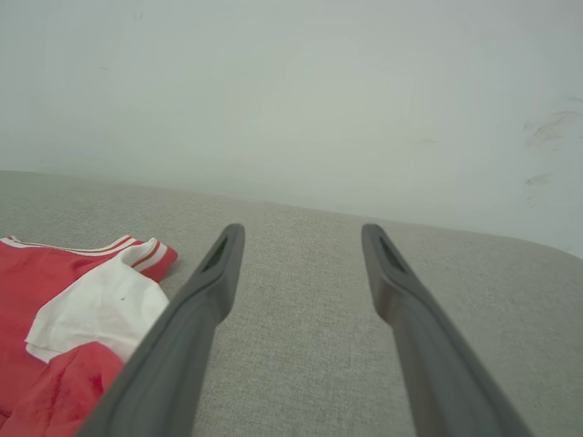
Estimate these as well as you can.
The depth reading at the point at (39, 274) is 28.5 cm.
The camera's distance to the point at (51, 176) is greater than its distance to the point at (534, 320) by 26.4 cm.
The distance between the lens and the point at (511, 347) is 24.8 cm.
